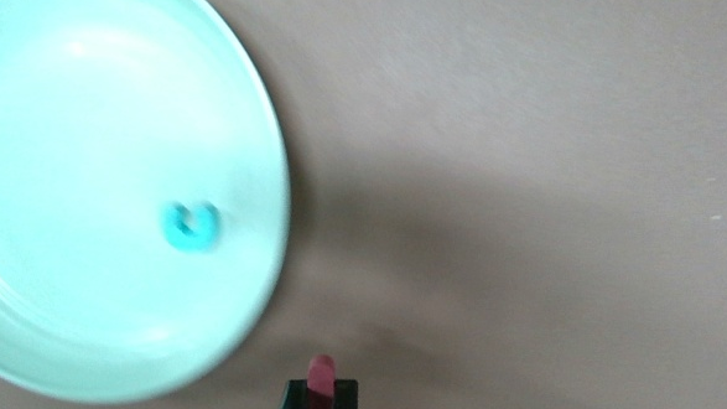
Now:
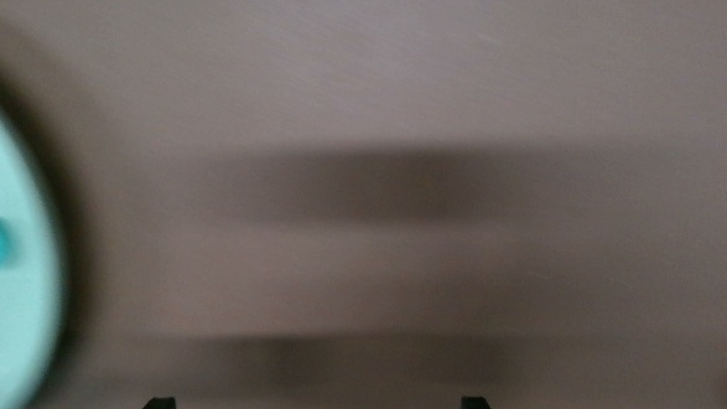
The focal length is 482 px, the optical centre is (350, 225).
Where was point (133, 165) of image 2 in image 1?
[358, 207]
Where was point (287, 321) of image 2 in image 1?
[434, 384]
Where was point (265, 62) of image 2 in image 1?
[515, 166]
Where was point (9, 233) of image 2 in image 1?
[219, 224]
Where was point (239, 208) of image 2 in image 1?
[436, 277]
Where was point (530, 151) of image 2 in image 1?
[709, 320]
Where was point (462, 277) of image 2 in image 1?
[604, 400]
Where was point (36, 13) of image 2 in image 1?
[330, 51]
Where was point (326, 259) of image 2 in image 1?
[493, 345]
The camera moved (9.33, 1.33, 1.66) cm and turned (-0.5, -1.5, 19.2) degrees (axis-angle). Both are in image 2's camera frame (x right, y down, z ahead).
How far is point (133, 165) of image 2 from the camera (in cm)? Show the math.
In image 1: (358, 207)
Lens distortion: small
Without the rotation = (358, 207) rotated by (0.5, 1.5, -19.2) degrees = (363, 199)
Shift in x = 363 - 133 = 230 px
Pixels from centre = 363 - 350 = 13 px
Depth = (focal length * move right - pixels from centre * move ahead) / shift = (482 * 9.33 - 13 * 1.66) / 230 = (4497.06 - 21.58) / 230 = 4475.48 / 230 = 19.5 cm
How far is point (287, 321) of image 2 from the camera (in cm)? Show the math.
In image 1: (434, 384)
Lens distortion: small
Without the rotation = (434, 384) rotated by (0.5, 1.5, -19.2) degrees = (494, 342)
Shift in x = 494 - 287 = 207 px
Pixels from centre = 494 - 350 = 144 px
Depth = (focal length * move right - pixels from centre * move ahead) / shift = (482 * 9.33 - 144 * 1.66) / 207 = (4497.06 - 239.04) / 207 = 4258.02 / 207 = 20.6 cm
